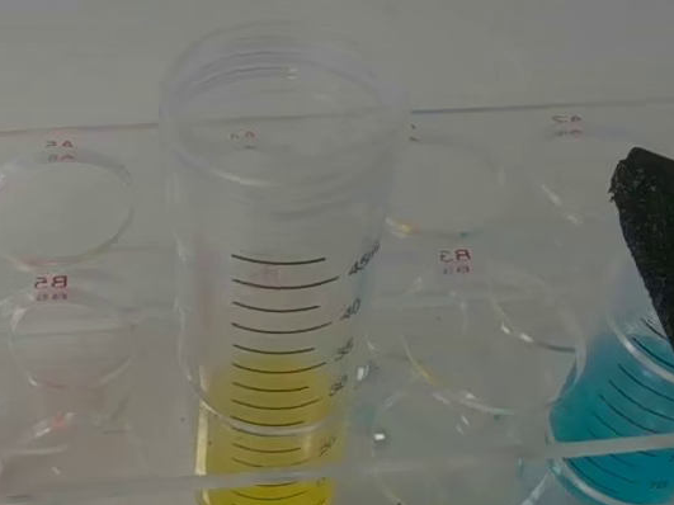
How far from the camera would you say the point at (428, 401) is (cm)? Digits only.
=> 22
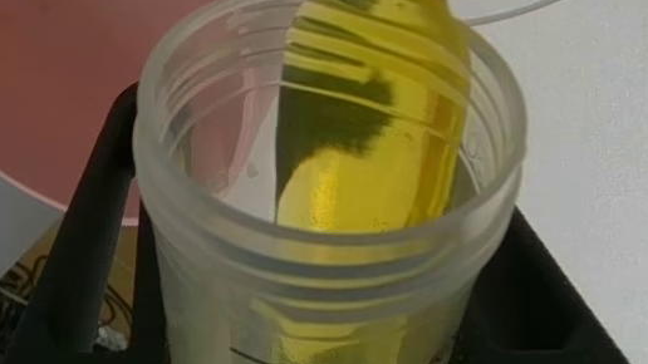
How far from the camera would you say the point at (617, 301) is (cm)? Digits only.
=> 27
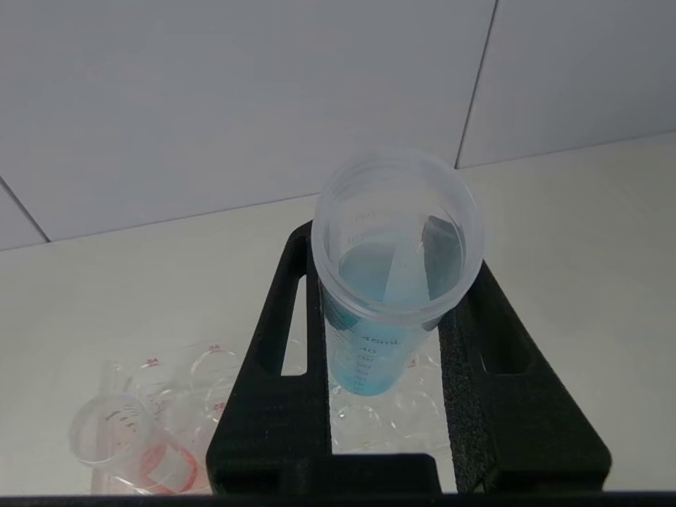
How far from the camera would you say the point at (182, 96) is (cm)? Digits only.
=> 34
